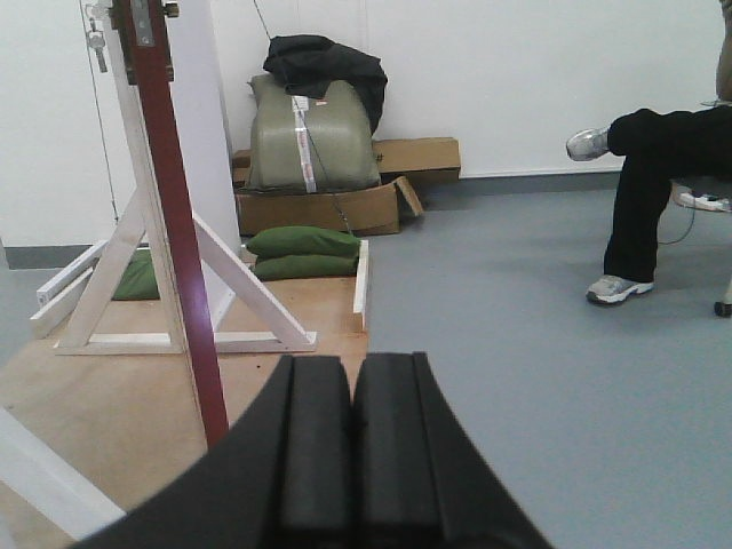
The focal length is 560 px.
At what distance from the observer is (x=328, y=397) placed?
4.10 inches

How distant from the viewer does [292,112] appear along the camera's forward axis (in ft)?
8.825

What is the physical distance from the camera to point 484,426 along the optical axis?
57.57 inches

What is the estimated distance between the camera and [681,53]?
114.19 inches

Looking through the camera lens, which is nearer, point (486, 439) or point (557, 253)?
point (486, 439)

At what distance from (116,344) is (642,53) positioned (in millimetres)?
2806

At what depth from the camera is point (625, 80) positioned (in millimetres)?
2969

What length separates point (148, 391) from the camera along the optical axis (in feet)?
5.472

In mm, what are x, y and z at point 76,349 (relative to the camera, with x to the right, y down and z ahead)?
(-911, 326, 1878)

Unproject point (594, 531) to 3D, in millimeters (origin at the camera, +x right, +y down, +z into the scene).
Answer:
(487, 569, 1156)

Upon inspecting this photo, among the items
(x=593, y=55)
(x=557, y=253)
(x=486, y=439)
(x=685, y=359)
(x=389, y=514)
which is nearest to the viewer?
(x=389, y=514)

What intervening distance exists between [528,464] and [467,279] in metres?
1.013

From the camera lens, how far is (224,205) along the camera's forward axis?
7.211 ft

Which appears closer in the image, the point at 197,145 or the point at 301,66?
the point at 197,145

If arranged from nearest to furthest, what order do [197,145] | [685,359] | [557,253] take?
1. [685,359]
2. [197,145]
3. [557,253]

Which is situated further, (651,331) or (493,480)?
(651,331)

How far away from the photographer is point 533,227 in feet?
9.051

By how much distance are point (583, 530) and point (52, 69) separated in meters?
2.643

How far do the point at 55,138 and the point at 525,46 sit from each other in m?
2.326

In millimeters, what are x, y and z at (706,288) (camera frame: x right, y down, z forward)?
(1278, 139, 2071)

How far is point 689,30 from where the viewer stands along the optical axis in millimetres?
2855

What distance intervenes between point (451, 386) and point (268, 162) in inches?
56.48

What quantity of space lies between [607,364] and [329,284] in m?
1.040
